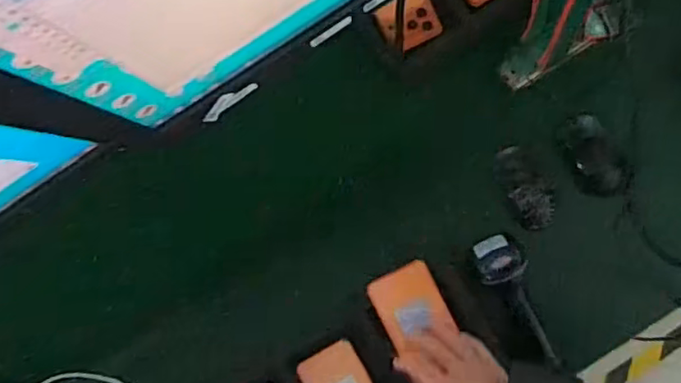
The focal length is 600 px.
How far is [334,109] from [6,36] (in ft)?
1.931

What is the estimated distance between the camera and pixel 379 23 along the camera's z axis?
32.62 inches

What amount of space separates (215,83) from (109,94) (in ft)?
0.227

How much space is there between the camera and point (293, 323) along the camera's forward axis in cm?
76.3

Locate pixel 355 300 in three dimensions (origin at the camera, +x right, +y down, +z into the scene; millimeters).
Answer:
(22, 138, 760)

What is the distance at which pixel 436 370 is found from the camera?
26.00 inches

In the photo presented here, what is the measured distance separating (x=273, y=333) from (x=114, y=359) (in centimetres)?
18.6

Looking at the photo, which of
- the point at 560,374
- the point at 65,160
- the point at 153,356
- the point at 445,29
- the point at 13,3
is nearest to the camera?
the point at 13,3

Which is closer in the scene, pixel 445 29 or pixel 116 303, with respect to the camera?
pixel 116 303

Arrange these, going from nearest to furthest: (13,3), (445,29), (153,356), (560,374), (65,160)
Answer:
1. (13,3)
2. (65,160)
3. (560,374)
4. (153,356)
5. (445,29)

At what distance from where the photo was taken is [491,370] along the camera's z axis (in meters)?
0.642

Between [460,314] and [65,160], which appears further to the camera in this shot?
[460,314]

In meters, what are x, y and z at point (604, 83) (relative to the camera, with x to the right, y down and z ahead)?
(0.354, -0.144, 0.779)

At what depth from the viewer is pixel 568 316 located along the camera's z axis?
71.7 centimetres

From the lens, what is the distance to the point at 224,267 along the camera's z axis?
781 mm

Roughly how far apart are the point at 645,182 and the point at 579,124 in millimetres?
115

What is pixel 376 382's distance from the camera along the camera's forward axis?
2.409 feet

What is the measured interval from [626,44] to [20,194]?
710 mm

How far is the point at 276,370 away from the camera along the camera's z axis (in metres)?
0.757

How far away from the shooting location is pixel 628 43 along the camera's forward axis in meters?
0.765

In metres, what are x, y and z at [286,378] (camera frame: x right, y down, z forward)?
(-0.064, 0.232, 0.753)

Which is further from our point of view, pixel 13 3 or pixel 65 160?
pixel 65 160

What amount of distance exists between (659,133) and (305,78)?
0.476m
